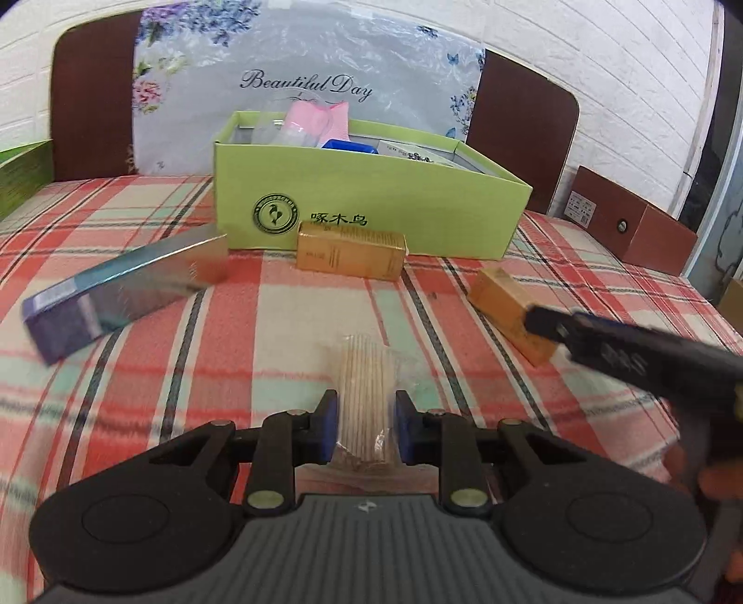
Would nudging the camera rightward bring the long purple-teal carton at (107, 296) closer to the middle of the view?
no
If a marble started at the long purple-teal carton at (107, 296) and rolled straight toward the right edge of the photo, would it cross the photo's centre line?
yes
